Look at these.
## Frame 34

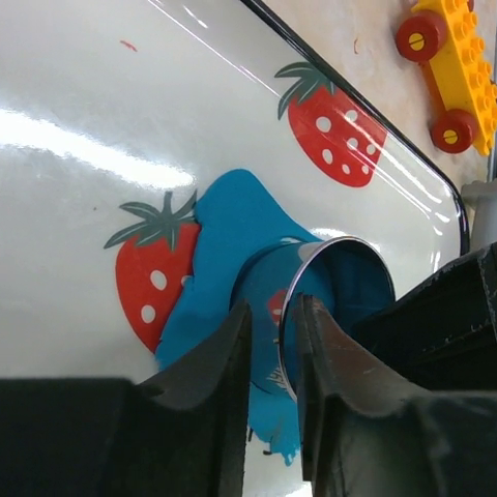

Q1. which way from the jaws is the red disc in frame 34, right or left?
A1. Right.

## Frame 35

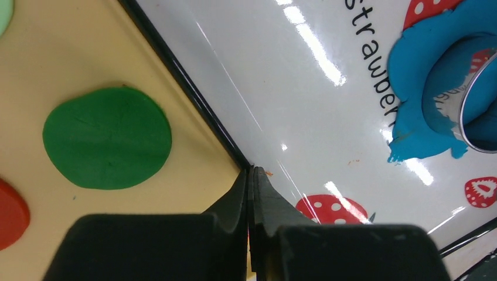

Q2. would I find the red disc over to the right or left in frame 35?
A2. Left.

